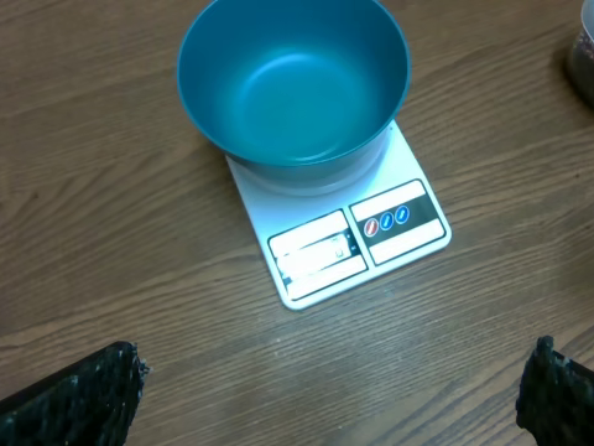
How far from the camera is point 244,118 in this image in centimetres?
34.5

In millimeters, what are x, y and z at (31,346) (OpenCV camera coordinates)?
(-209, 98, 338)

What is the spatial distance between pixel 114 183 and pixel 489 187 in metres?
0.342

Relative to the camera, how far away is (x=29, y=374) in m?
0.331

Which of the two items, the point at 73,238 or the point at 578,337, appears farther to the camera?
the point at 73,238

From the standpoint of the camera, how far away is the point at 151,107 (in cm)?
40.7

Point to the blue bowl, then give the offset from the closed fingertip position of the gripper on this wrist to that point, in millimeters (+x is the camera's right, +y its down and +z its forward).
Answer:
(292, 100), offset (-12, -139, 254)

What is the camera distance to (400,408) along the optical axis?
300 millimetres

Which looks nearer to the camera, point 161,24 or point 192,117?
point 192,117

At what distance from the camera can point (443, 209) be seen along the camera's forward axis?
1.147ft

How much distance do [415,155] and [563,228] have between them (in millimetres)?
148

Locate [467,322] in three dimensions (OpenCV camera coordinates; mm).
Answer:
(139, 82, 317)

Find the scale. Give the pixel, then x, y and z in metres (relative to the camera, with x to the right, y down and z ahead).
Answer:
[360,236], at (0.053, 0.011, 0.328)

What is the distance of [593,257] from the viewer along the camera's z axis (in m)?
0.325

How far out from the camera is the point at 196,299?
34.0 centimetres

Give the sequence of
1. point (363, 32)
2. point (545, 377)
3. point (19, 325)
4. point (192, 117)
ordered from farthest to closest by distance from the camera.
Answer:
1. point (19, 325)
2. point (363, 32)
3. point (192, 117)
4. point (545, 377)

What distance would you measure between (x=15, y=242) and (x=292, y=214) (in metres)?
0.242

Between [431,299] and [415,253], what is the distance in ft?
0.134

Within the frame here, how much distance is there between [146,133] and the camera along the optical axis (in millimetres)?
397
